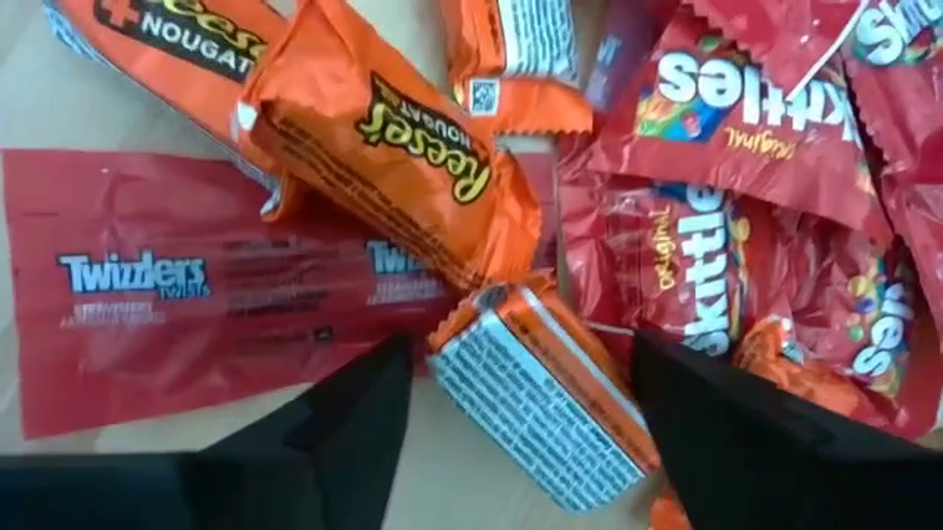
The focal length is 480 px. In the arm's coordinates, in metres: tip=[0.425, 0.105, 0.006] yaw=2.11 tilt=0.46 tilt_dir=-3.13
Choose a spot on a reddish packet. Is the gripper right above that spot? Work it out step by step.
Reddish packet: at (195, 306)
Spot straight below the gripper: (520, 349)
Error right in the image ≈ -0.067 m
Error up in the image ≈ 0.010 m
Image right, in the arm's axes = (cos(yaw), sin(yaw)) = (cos(2.11), sin(2.11)) = (-0.513, 0.858)
Image up, in the arm's axes = (-sin(yaw), cos(yaw)) = (-0.858, -0.513)
Move = error right · image right + error up · image up = -0.067 · (-0.513, 0.858) + 0.010 · (-0.858, -0.513) = (0.026, -0.063) m
Target = tip + move = (0.425, 0.105) + (0.026, -0.063) = (0.451, 0.042) m
Length of the move = √(0.026² + (-0.063)²) = 0.068 m
Lined up (within 0.02 m)? 0.068 ≥ 0.02, so no
